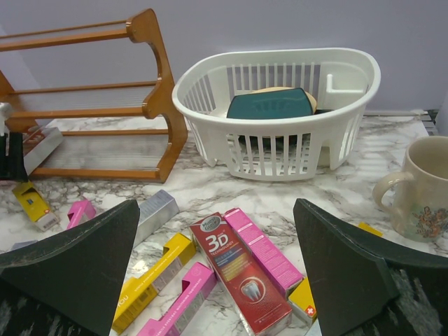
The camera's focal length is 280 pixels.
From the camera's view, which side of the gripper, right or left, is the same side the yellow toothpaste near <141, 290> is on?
left
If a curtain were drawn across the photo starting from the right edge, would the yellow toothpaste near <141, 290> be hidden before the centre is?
no
